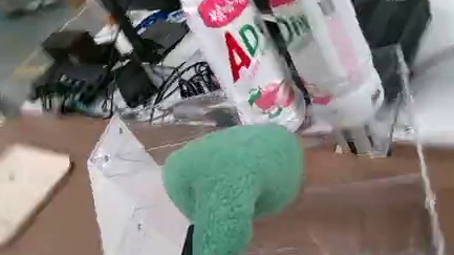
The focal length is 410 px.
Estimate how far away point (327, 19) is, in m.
0.300
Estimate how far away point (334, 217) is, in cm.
52.4
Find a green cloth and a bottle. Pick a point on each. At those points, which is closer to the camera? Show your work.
Green cloth: pixel (238, 173), depth ≈ 14.3 cm
Bottle: pixel (223, 18), depth ≈ 31.5 cm
Depths: 14.3 < 31.5
Answer: green cloth
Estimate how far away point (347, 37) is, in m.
0.312
